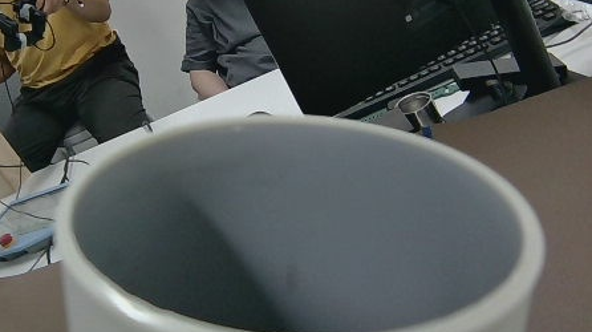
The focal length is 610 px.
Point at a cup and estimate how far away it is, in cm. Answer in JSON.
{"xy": [292, 264], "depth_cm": 14.8}
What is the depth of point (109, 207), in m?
0.12
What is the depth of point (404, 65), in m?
0.82
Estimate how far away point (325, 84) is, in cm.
80.9
